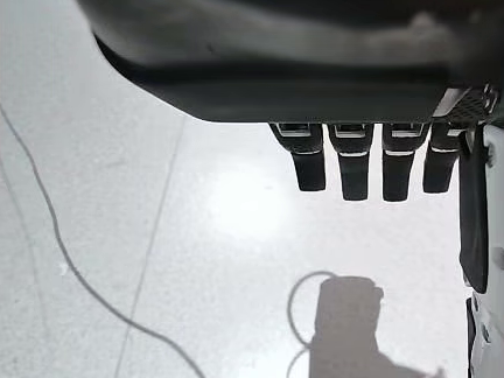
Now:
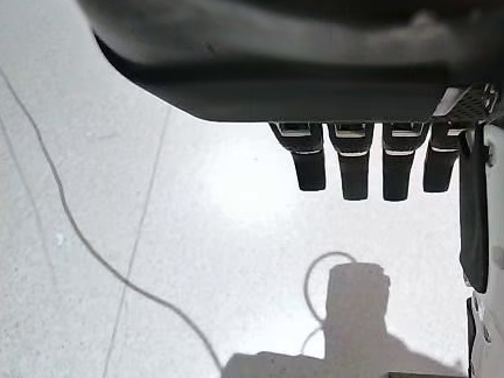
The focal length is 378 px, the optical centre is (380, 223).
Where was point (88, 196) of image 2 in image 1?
[94, 224]
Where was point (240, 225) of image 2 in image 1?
[251, 256]
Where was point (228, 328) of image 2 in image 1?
[237, 365]
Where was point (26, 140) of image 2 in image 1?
[32, 166]
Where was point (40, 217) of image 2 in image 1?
[43, 246]
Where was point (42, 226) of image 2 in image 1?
[46, 256]
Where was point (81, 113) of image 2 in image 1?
[89, 139]
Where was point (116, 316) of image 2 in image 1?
[119, 352]
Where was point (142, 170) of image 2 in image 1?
[151, 198]
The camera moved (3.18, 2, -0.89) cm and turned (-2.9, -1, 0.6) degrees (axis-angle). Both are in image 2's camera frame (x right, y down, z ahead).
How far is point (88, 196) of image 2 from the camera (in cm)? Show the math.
Same point in image 1: (94, 224)
Lens distortion: small
Without the rotation = (94, 224) rotated by (2.9, 1, -0.6) degrees = (104, 208)
Shift in x = 104 − 88 = 16 px
Pixels from centre = 104 − 380 = -276 px
Depth = (focal length × move right − pixels from centre × move ahead) / shift = (378 × 3.18 − (-276) × (-0.89)) / 16 = (1202.04 − 245.64) / 16 = 956.4 / 16 = 59.8 cm
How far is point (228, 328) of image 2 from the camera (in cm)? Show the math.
Same point in image 1: (237, 365)
Lens distortion: small
Without the rotation = (237, 365) rotated by (2.9, 1, -0.6) degrees = (248, 344)
Shift in x = 248 − 228 = 20 px
Pixels from centre = 248 − 380 = -132 px
Depth = (focal length × move right − pixels from centre × move ahead) / shift = (378 × 3.18 − (-132) × (-0.89)) / 20 = (1202.04 − 117.48) / 20 = 1084.56 / 20 = 54.2 cm
